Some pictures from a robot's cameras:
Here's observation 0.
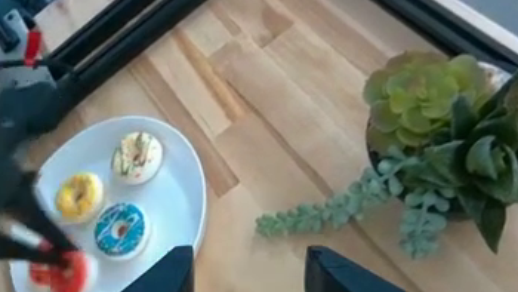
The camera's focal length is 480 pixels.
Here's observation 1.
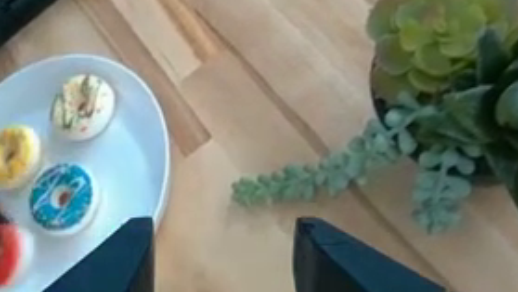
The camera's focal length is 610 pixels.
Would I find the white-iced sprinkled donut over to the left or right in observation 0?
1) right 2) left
2
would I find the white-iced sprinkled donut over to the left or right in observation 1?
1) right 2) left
2
